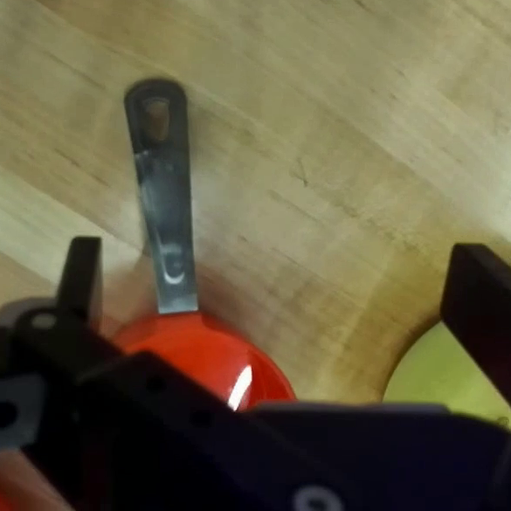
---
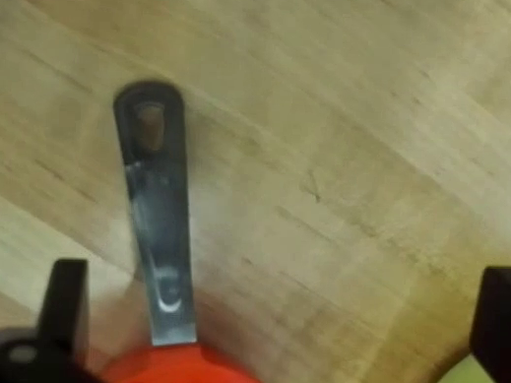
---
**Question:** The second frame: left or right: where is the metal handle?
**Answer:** left

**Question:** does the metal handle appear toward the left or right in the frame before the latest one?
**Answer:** left

